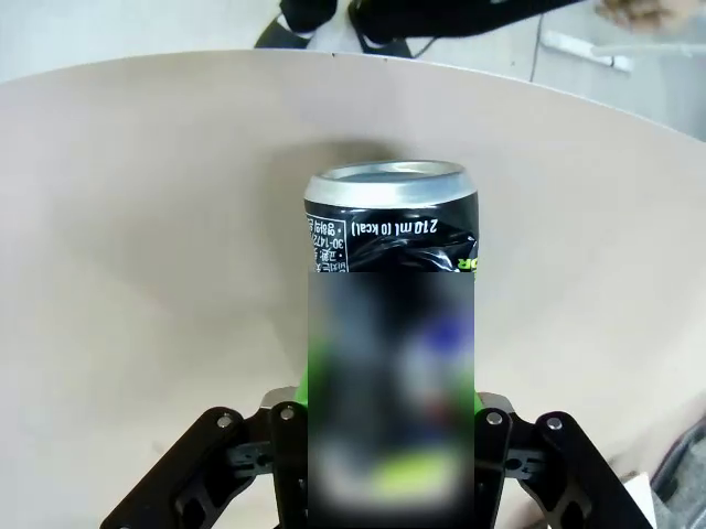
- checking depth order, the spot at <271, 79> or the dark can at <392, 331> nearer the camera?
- Closer: the dark can at <392, 331>
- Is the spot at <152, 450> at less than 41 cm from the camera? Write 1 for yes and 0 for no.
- 1
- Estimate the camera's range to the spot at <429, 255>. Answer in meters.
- 0.11 m, roughly.
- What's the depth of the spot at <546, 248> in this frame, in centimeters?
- About 19 cm.
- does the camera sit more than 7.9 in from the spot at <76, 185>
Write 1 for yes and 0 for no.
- 0
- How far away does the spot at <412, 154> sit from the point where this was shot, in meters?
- It's roughly 0.15 m from the lens.
